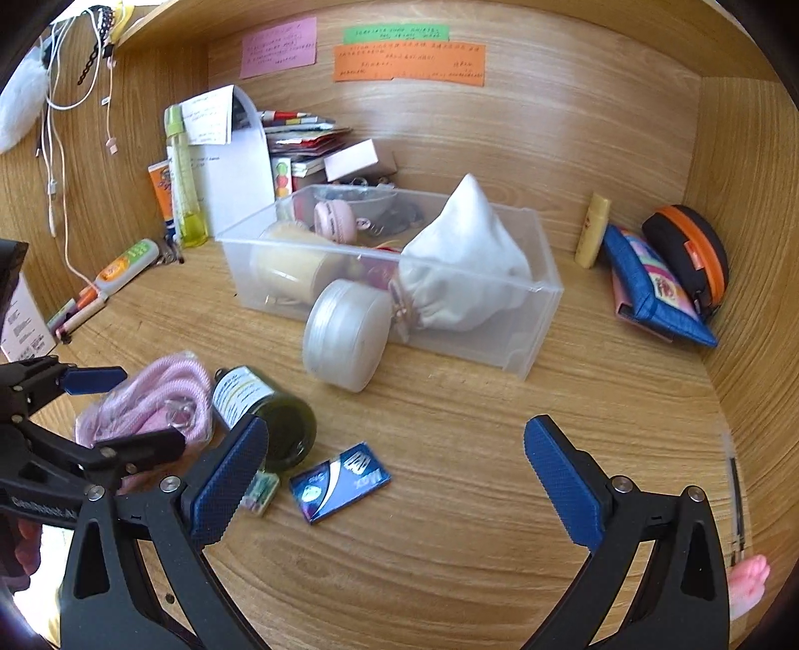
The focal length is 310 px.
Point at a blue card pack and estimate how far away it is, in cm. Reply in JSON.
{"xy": [339, 482], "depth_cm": 13.9}
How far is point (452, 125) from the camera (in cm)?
33.1
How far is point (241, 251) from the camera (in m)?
0.216
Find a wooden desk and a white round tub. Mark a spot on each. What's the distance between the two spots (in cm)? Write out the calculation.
Wooden desk: at (474, 450), depth ≈ 16.3 cm
White round tub: at (344, 334), depth ≈ 15.6 cm
Gap across the image ≈ 9.7 cm
Depth gap = 16.3 − 15.6 = 0.7 cm
Total distance = √(gap across the image² + depth gap²) = √(9.7² + 0.7²) = 9.7 cm
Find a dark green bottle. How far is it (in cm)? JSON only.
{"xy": [264, 409], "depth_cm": 13.0}
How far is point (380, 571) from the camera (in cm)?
11.0
